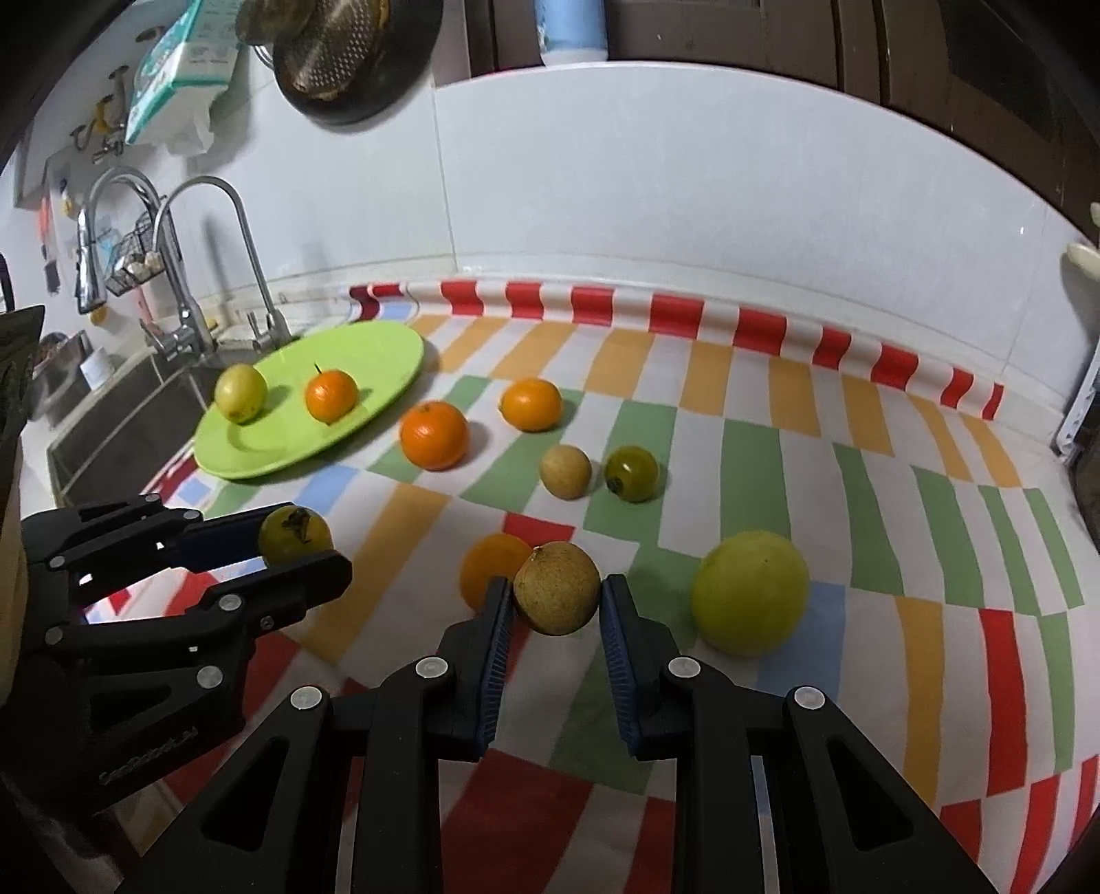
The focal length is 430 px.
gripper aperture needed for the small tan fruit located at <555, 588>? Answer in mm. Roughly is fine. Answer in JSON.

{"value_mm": 24}

